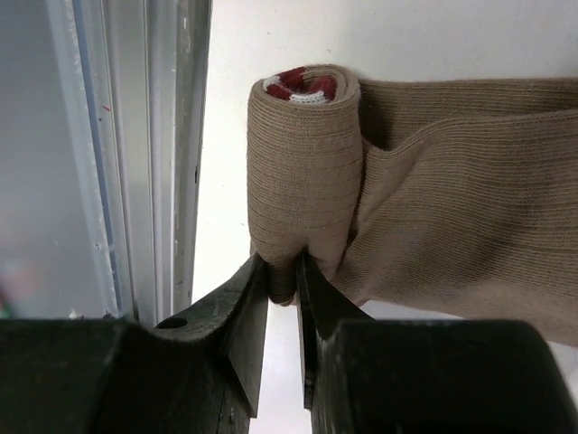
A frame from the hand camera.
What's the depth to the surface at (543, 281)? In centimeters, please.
The depth is 9.7cm.
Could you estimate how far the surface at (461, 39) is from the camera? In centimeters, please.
Somewhere near 9.5cm.
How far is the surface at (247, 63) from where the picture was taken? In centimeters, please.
Somewhere near 13.5cm.
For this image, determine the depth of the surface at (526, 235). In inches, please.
It's 3.8in away.
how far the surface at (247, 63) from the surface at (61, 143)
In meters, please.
approx 0.174m
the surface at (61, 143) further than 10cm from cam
yes
